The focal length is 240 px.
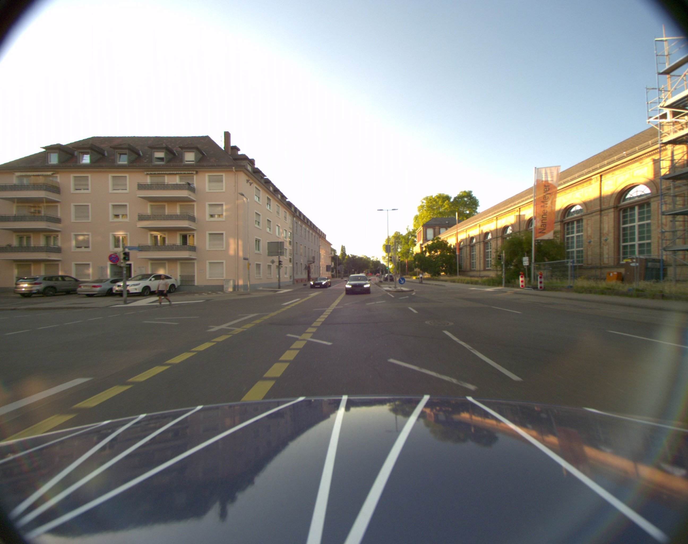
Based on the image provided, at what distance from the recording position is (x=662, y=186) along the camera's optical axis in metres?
15.9

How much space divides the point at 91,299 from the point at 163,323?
1424 centimetres

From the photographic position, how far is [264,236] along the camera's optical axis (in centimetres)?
2704

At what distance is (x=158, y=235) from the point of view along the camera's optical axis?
874 inches

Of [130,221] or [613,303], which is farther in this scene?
[130,221]

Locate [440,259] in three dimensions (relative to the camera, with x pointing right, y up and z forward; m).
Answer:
(17.52, 2.86, 44.37)

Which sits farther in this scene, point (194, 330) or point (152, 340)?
point (194, 330)

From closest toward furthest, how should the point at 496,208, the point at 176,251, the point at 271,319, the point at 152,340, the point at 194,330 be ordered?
the point at 152,340 → the point at 194,330 → the point at 271,319 → the point at 176,251 → the point at 496,208

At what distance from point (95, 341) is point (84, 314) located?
26.0ft

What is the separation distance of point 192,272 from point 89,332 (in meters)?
16.0

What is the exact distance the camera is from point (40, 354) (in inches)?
215

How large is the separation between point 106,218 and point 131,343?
23.7 meters

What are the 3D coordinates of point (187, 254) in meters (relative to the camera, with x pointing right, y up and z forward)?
(-13.67, 1.72, 20.89)

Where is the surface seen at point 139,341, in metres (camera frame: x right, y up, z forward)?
(-5.41, -1.76, 6.36)

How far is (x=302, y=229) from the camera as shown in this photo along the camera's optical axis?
44200 mm

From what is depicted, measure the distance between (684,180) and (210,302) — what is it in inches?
1128

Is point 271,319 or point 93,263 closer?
point 271,319

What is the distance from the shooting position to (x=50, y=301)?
15962 mm

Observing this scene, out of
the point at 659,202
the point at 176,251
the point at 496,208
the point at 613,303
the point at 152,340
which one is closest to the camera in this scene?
the point at 152,340

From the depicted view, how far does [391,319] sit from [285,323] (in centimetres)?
382

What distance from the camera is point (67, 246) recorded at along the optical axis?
72.4 feet

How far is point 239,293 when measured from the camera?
20.8 m

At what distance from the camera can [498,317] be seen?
912 centimetres
